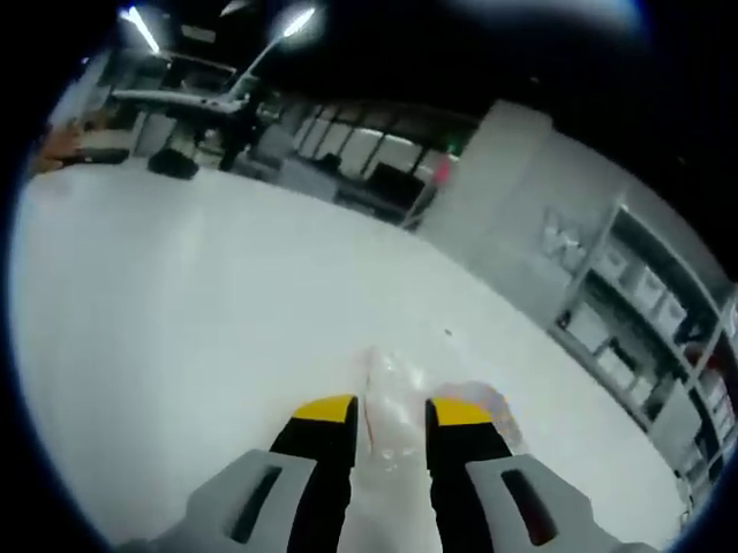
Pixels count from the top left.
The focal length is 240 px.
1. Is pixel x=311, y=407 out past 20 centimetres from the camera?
no
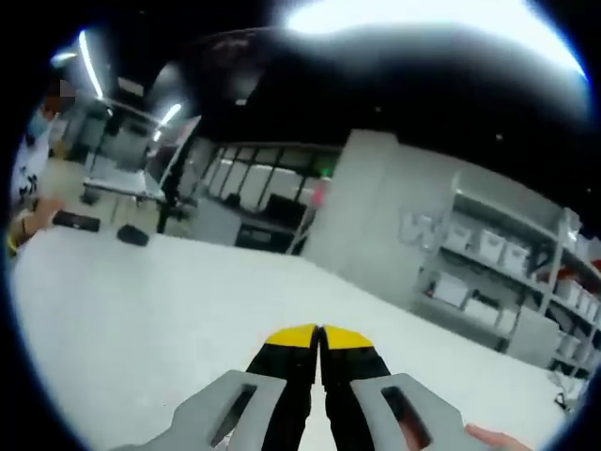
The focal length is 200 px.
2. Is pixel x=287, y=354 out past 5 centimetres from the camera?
yes
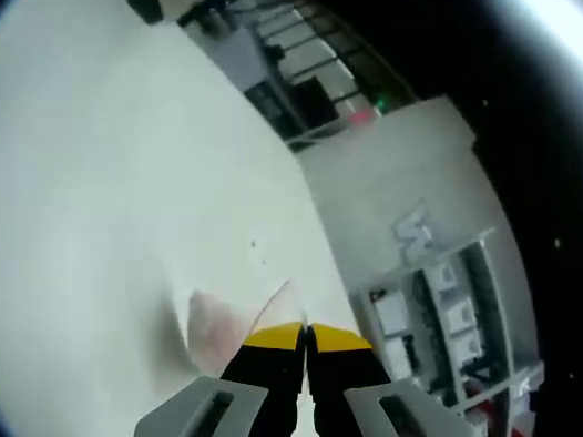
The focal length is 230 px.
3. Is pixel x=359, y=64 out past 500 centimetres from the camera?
no
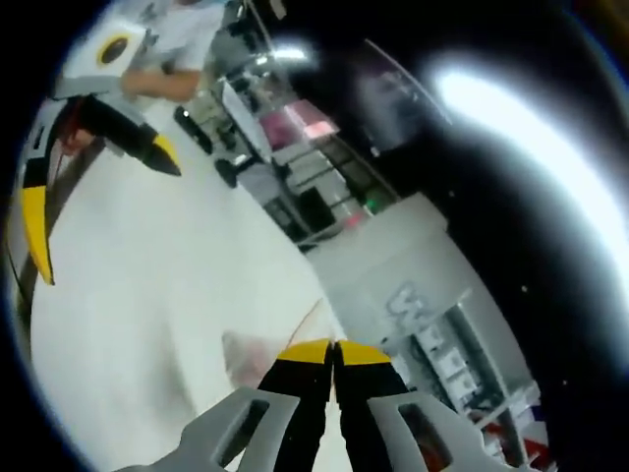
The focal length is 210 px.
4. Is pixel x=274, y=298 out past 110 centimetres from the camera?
no
